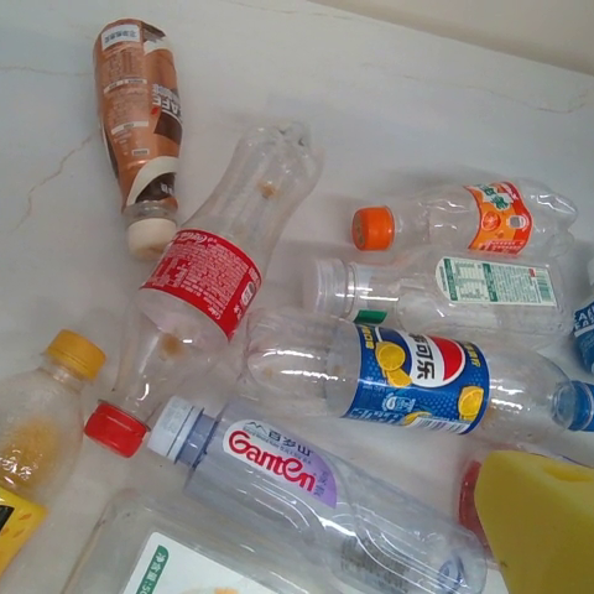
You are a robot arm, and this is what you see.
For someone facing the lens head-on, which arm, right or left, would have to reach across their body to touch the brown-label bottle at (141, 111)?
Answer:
left
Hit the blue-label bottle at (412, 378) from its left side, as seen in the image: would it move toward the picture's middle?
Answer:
no
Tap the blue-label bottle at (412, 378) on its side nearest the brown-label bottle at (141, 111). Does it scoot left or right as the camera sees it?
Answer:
right
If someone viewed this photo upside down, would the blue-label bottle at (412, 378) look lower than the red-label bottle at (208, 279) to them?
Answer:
no
